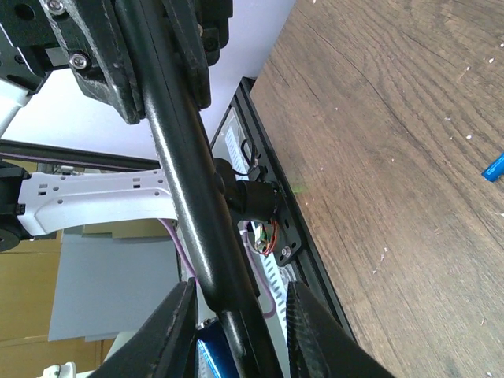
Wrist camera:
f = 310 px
Input: How far left or right should I steer the arm to line up with the blue battery seen at (494, 171)?
Options: 180 mm left | 180 mm right
Output: 180 mm right
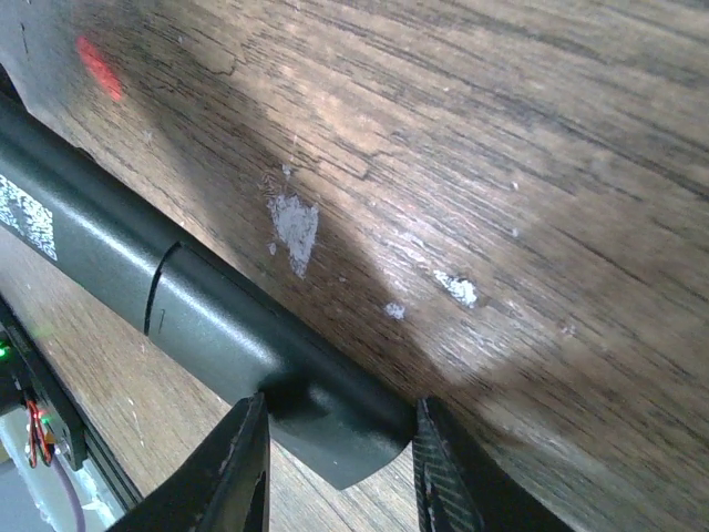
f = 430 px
Input: How far left or right should I steer the arm to line up with the white label seen at (23, 213)?
Options: 78 mm right | 78 mm left
Output: 78 mm left
